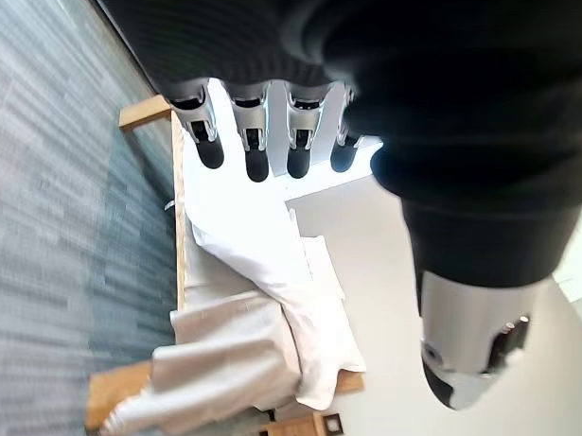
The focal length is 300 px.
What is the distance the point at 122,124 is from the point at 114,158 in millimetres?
202

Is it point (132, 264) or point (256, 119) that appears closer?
point (256, 119)

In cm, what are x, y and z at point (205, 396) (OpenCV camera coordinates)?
(-20.3, 42.8, 68.6)

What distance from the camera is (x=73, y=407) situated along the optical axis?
70.1 cm

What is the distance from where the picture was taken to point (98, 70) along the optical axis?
4.255 ft

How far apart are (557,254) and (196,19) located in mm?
95

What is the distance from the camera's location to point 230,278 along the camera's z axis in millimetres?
834

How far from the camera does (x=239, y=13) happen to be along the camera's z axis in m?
0.064

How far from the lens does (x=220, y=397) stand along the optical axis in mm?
693

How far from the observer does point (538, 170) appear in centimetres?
5.3

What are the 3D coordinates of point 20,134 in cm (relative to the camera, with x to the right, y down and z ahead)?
(-72.3, -22.1, 81.8)

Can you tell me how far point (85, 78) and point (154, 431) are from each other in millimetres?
1300

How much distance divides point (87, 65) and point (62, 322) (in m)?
1.008

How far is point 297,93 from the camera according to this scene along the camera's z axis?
13.2 centimetres

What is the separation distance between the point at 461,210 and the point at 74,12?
169.7 cm

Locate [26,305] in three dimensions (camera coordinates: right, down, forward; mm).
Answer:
(-608, 204, 680)

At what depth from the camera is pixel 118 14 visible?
7.1 centimetres

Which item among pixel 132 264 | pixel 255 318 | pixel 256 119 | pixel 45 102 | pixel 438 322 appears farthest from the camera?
pixel 132 264

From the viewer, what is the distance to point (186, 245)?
91.4cm

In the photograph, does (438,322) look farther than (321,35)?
Yes

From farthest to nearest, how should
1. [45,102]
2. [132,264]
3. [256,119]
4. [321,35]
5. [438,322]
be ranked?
[132,264] → [45,102] → [256,119] → [438,322] → [321,35]

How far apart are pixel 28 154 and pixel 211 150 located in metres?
0.946

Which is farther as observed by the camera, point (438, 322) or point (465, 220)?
point (438, 322)
